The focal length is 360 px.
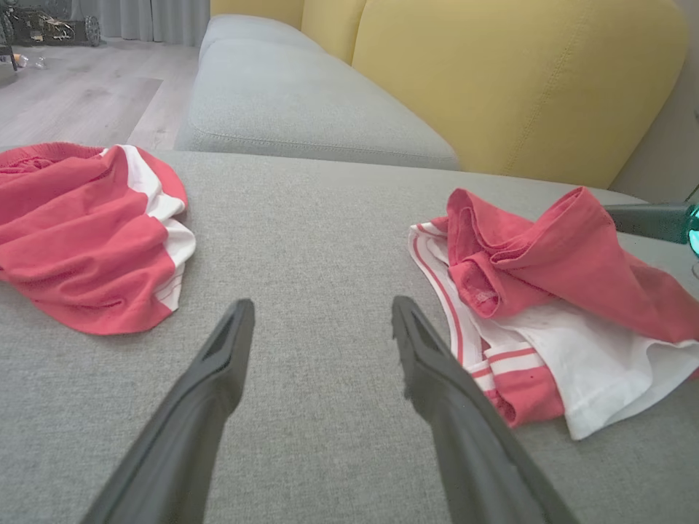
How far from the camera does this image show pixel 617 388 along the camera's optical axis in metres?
0.229

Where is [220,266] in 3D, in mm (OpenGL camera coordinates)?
(-92, -3, -247)

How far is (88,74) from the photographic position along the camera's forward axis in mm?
1874

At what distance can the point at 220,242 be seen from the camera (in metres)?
0.268

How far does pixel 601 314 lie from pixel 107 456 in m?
0.298

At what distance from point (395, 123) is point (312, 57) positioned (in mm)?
696

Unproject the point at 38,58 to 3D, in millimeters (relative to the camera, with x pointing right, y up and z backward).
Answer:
(-1859, 1229, -1954)

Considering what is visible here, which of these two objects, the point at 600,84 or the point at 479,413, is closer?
the point at 479,413

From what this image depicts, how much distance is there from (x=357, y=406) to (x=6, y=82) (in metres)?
2.331

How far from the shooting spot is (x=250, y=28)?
1.782 metres

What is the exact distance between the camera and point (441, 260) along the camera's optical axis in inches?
11.97

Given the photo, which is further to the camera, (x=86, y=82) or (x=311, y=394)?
(x=86, y=82)

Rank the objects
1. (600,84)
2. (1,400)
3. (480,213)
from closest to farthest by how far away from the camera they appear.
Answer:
(1,400) → (480,213) → (600,84)

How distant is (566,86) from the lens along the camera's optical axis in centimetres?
64.6

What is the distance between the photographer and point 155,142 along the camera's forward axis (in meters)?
1.311

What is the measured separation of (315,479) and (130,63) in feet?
9.490

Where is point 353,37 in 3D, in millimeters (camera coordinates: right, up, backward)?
(15, 957, -1546)

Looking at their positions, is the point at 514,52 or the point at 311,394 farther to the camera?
the point at 514,52

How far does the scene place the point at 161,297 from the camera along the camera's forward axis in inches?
8.19

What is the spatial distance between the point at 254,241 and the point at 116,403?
0.149 meters

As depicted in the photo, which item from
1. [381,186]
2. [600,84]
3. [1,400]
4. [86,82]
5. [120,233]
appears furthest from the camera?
[86,82]

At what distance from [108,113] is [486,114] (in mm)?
1547

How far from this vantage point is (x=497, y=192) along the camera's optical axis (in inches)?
18.67
